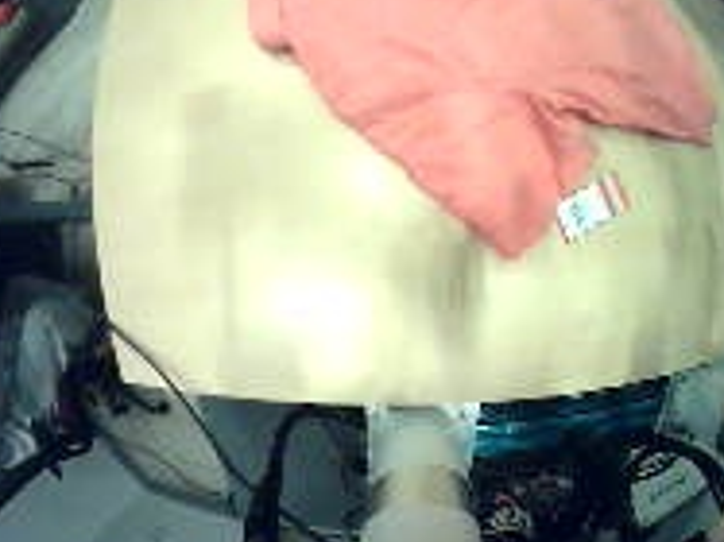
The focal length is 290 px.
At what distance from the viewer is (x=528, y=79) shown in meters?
0.218

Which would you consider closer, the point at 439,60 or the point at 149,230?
the point at 439,60

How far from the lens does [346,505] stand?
19.10 inches

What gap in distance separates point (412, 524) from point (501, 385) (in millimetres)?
171

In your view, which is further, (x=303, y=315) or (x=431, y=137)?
(x=303, y=315)

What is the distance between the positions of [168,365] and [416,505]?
33.5 centimetres

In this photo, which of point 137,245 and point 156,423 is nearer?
point 137,245

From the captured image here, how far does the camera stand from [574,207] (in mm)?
249

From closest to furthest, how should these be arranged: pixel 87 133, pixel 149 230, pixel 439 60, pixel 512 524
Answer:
1. pixel 439 60
2. pixel 149 230
3. pixel 512 524
4. pixel 87 133

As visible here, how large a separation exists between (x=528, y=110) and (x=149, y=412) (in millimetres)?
1731

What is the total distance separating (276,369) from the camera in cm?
29.7

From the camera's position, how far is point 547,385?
266 mm

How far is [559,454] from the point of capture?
0.322 metres

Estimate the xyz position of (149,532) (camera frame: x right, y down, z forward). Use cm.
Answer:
(-111.0, 141.6, 90.3)

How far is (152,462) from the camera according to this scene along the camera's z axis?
4.057 feet

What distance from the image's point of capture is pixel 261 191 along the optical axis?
0.919 feet

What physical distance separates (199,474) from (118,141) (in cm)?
167.8

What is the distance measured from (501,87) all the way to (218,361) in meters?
0.413

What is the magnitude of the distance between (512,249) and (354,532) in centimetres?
66.6

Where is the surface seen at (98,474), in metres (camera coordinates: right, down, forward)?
(-1.699, 1.328, 1.119)

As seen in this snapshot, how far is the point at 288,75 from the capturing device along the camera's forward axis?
26.5 centimetres

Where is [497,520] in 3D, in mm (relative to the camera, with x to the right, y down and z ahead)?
(262, 435, 384)

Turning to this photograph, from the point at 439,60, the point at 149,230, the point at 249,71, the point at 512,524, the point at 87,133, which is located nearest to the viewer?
the point at 439,60
